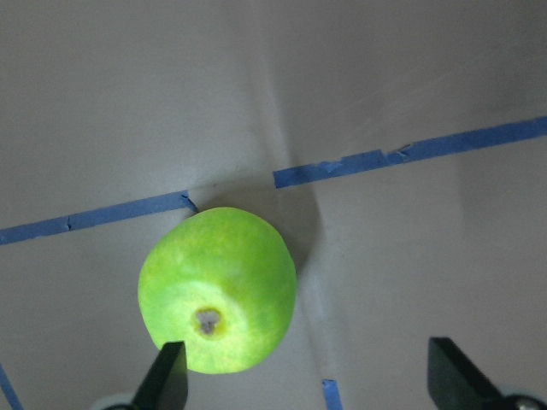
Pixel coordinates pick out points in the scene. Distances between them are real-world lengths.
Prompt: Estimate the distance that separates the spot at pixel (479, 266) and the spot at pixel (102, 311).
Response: ~23.3 cm.

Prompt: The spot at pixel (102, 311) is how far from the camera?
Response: ~26.1 cm.

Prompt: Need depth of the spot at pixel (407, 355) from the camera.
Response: ~24.3 cm.

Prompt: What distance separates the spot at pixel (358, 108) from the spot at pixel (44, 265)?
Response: ~21.7 cm.

